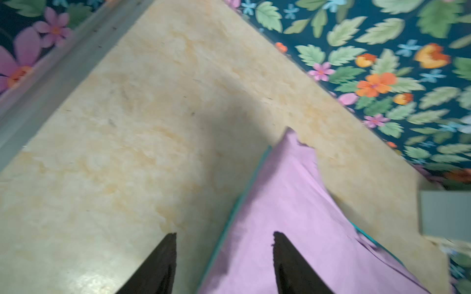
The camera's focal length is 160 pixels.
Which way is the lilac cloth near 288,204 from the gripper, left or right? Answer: Right
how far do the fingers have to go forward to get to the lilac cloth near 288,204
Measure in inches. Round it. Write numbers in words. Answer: Three inches
